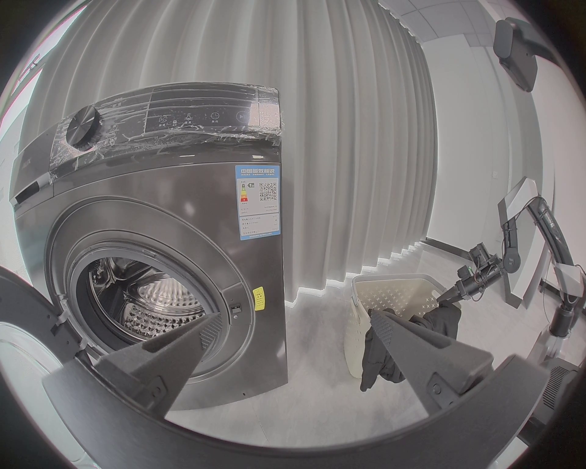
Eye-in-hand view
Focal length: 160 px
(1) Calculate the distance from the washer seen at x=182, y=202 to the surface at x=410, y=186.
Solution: About 1659 mm.
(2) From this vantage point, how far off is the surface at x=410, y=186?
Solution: About 1216 mm.
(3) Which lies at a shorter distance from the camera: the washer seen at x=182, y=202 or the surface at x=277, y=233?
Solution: The washer seen at x=182, y=202.
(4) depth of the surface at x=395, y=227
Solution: About 1252 mm.
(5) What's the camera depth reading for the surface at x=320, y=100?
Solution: About 650 mm.
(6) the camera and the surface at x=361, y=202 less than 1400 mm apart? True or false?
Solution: True.
